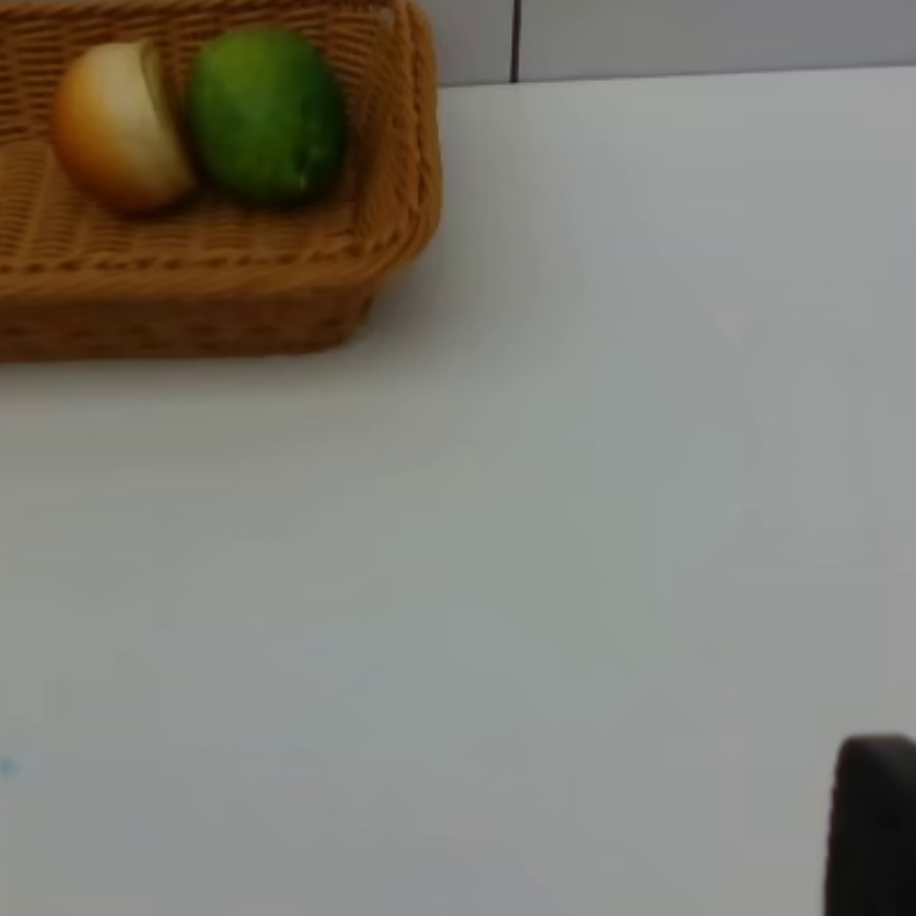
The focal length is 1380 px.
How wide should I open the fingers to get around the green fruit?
6.1 cm
